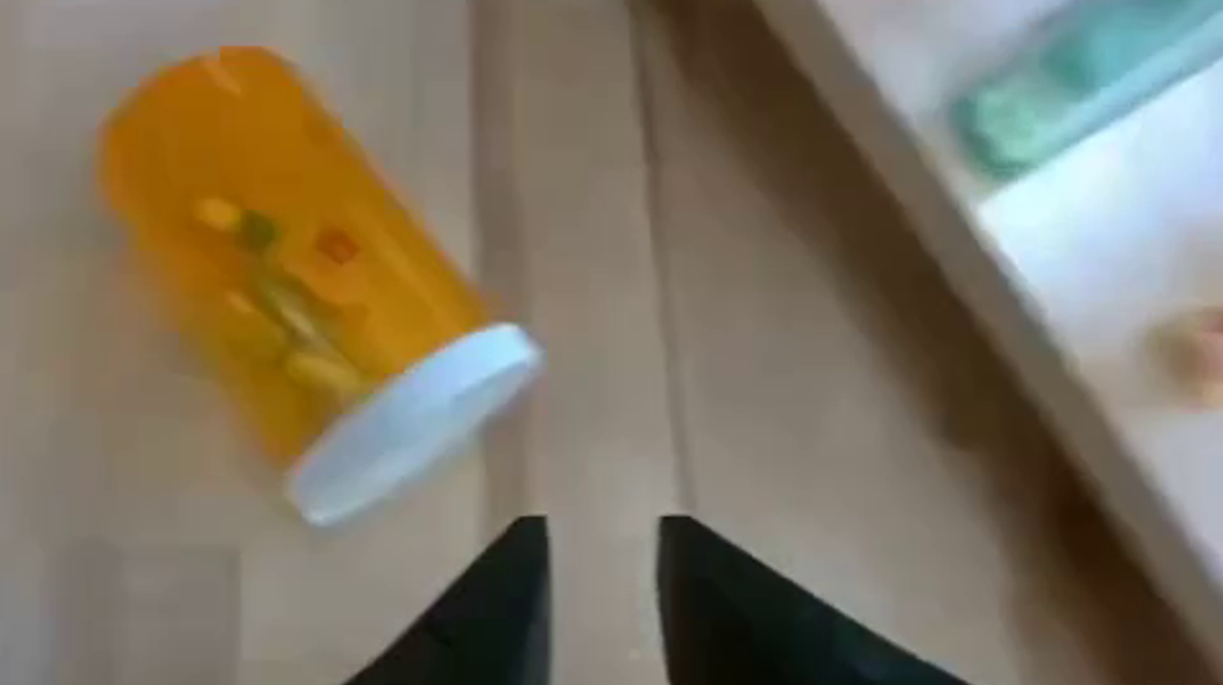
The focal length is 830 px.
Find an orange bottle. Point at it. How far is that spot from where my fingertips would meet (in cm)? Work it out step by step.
Where the fingertips would meet: pixel (620, 559), depth ≈ 10.9 cm
Orange bottle: pixel (298, 307), depth ≈ 12.1 cm
Forward = object depth - fingertip depth = 12.1 - 10.9 = 1.2 cm
Right of the fingertips ≈ -4.6 cm
Down from the fingertips ≈ -3.5 cm
Distance = sqrt(forward^2 + right^2 + down^2) = sqrt(1.2^2 + (-4.6)^2 + (-3.5)^2) = 5.9 cm
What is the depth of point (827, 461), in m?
0.20
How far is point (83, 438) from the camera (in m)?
0.14
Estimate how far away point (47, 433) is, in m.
0.14
